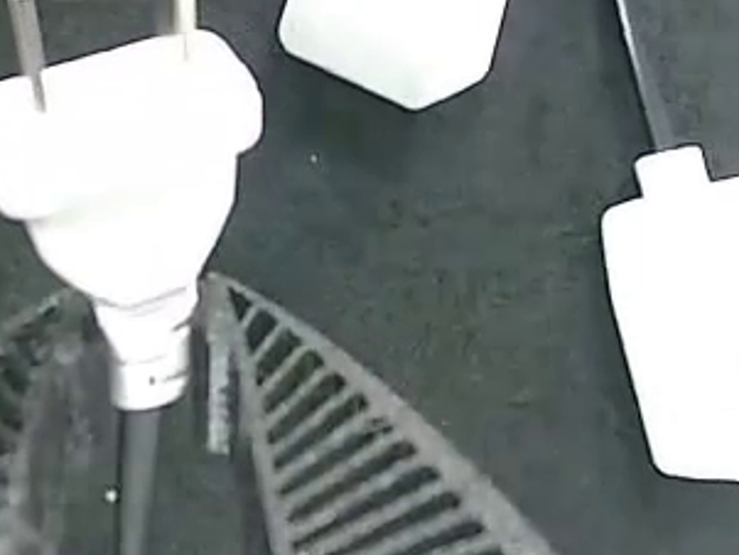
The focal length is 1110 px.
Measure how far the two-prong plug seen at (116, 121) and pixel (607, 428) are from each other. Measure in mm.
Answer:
137 mm
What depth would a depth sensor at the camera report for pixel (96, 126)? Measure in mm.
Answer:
88 mm
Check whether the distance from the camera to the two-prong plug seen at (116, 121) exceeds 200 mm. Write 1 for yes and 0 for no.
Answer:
0
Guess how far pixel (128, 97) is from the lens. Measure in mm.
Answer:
89 mm
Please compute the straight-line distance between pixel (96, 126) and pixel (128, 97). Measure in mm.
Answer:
4 mm
